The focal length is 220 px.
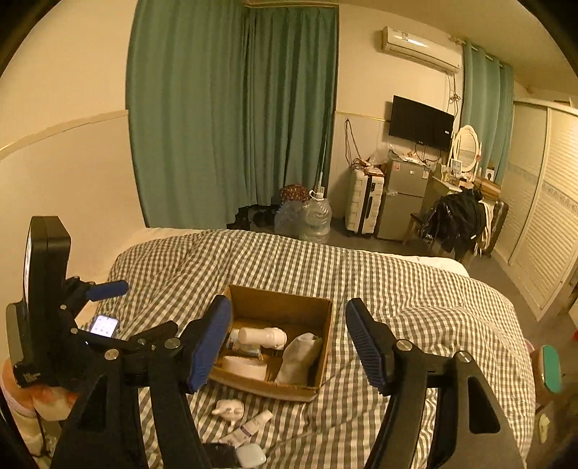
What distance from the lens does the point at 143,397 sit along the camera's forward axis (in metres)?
0.249

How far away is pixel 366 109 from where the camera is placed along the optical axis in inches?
73.08

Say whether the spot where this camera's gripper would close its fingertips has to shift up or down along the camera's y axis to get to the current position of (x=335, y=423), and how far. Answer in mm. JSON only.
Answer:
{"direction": "down", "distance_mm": 274}

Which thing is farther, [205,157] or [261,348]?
[205,157]

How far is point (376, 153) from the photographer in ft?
6.714

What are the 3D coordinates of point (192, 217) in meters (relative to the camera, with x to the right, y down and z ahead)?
(-0.666, -0.174, 1.435)

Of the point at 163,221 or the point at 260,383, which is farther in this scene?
the point at 163,221

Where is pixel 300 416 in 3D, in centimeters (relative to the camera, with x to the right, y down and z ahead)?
(2.1, 31.7, 31.4)

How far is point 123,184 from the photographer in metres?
0.713

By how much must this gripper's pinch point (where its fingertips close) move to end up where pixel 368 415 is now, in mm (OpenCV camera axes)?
(128, 244, 132)

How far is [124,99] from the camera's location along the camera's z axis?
1.919ft

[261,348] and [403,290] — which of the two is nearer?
[261,348]

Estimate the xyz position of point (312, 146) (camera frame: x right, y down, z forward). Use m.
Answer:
(0.256, -1.028, 2.226)

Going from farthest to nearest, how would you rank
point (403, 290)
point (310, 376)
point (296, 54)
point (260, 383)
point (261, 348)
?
point (296, 54)
point (403, 290)
point (261, 348)
point (310, 376)
point (260, 383)

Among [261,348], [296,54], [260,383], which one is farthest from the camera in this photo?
[296,54]

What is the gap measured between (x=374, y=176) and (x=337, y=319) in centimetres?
161.6

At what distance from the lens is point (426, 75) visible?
1.489 m

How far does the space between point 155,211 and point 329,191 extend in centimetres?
183.5

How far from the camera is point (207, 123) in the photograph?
4.552 ft

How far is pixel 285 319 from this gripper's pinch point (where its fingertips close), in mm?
370

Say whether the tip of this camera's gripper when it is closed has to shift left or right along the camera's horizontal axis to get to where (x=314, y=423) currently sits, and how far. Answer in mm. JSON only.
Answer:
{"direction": "right", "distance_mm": 44}

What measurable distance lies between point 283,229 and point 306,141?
100.5cm

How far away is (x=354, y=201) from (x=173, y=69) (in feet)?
5.802

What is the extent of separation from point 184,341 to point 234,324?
1.459ft

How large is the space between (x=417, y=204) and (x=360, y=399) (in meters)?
2.010

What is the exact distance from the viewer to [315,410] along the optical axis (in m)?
0.317

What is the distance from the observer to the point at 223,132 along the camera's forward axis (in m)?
1.699
